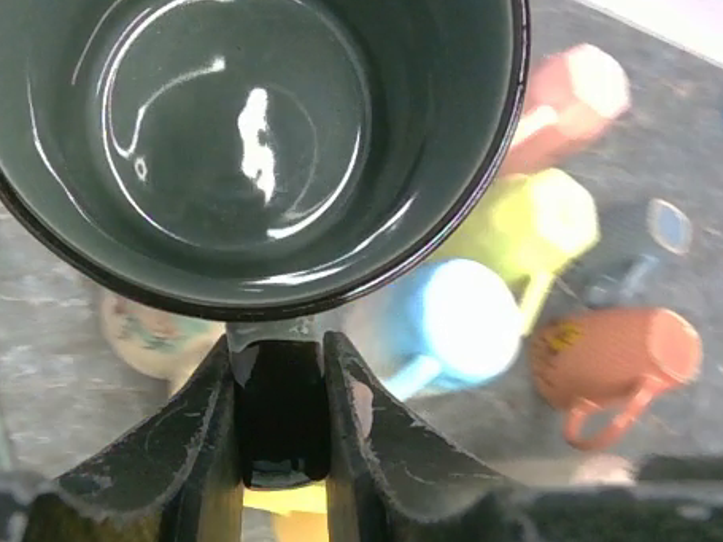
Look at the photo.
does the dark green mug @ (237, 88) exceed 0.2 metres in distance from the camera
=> No
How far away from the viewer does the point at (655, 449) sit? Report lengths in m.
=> About 0.624 metres
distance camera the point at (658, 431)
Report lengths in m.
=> About 0.633 metres
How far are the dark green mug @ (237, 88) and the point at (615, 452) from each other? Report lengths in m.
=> About 0.549 metres
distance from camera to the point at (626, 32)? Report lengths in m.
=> About 0.781 metres
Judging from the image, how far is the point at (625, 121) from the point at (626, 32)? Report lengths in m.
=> About 0.120 metres
